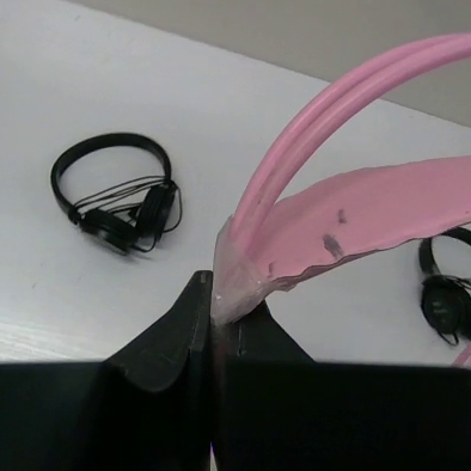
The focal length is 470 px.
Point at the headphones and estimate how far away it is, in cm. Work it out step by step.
Pixel: (96, 213)
Edge pixels: (64, 212), (171, 178)
Apparent size = √((171 - 64)² + (212 - 178)²) = 112 px
Physical size ≈ 13.3 cm
Distance = focal length × physical size / apparent size = 470 × 13.3 / 112 = 55.8 cm
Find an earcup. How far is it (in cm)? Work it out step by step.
Pixel: (115, 233)
Edge pixels: (84, 216), (134, 244)
Apparent size = √((134 - 84)² + (244 - 216)²) = 57 px
Physical size ≈ 6.5 cm
Distance = focal length × physical size / apparent size = 470 × 6.5 / 57 = 53.6 cm
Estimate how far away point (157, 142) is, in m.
0.653
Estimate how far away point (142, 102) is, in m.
0.669
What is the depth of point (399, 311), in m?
0.654
